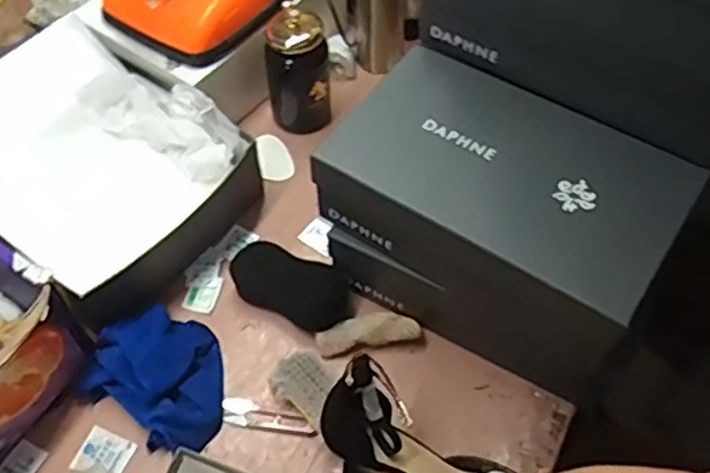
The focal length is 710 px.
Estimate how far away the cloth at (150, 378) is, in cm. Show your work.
Edge pixels: (153, 305), (153, 451)
Actual size ≈ 14.5 cm
Size in pixels = 451 - 305 = 146 px
Distance from the camera = focal length × actual size / size in pixels = 710 × 14.5 / 146 = 70.5 cm
